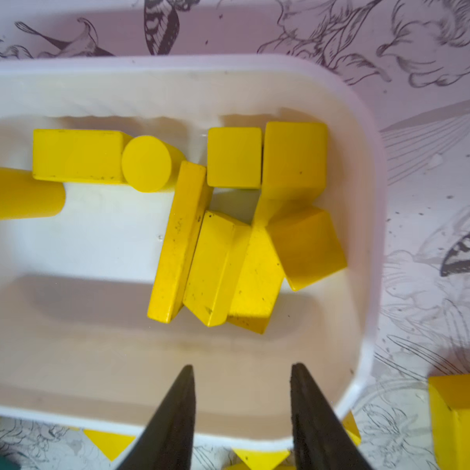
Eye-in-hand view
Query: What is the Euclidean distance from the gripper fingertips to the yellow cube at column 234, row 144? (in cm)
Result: 10.6 centimetres.
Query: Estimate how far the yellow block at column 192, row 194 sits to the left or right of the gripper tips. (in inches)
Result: Left 1.2 inches.
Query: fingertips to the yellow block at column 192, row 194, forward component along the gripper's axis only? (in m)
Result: 0.081 metres.
